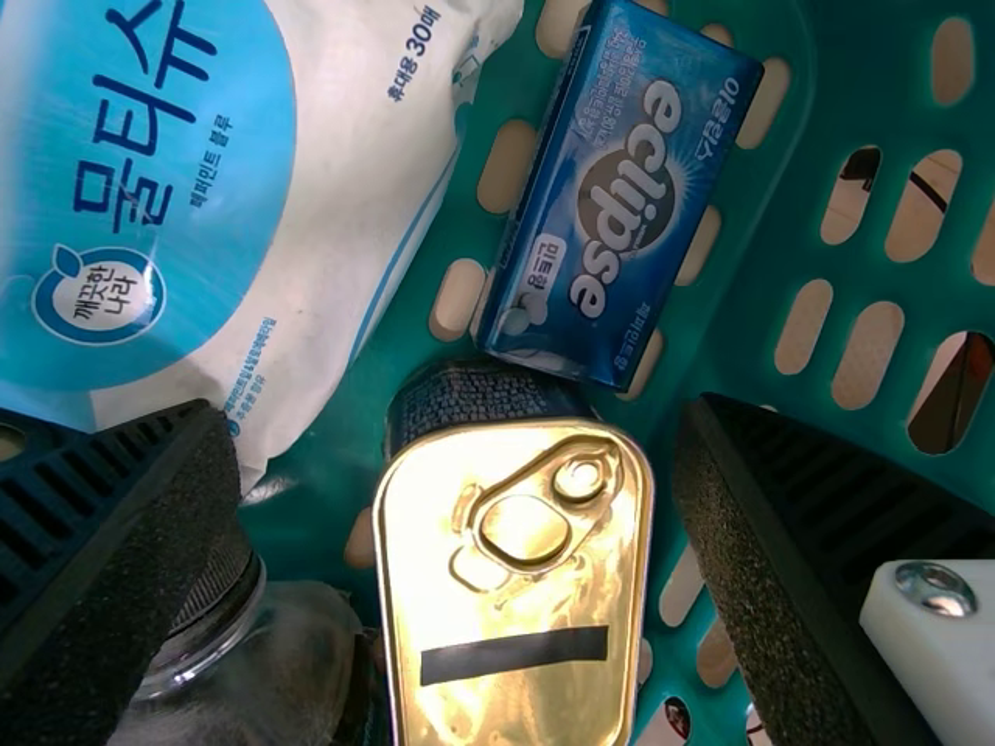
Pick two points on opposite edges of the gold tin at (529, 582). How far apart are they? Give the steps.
Physical span ≈ 5.7 cm
Edges: (380, 582), (644, 582)
Span in pixels = 644 - 380 = 264 px
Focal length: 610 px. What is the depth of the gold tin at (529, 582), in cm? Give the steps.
Distance = focal length × physical span / span in pixels = 610 × 5.7 / 264 = 13.2 cm
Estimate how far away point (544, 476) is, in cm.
11.9
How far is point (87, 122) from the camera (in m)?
0.089
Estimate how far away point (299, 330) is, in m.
0.112
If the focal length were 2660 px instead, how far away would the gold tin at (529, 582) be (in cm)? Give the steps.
Distance = focal length × physical span / span in pixels = 2660 × 5.7 / 264 = 57.4 cm
